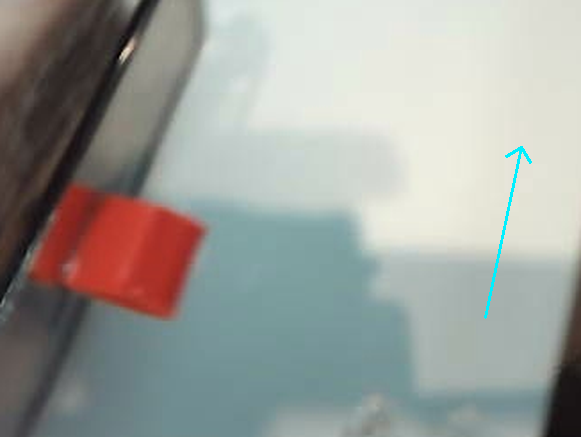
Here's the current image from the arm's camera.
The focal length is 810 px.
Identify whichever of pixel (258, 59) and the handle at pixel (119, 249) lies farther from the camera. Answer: pixel (258, 59)
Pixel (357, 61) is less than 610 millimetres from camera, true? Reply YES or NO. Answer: YES
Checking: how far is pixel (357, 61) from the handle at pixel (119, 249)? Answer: 223 millimetres
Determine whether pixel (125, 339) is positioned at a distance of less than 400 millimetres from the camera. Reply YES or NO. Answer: YES
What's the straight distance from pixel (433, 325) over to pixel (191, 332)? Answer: 86 millimetres
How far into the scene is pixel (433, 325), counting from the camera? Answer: 292 millimetres
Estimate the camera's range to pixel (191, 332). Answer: 289 millimetres
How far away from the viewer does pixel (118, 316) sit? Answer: 290 millimetres
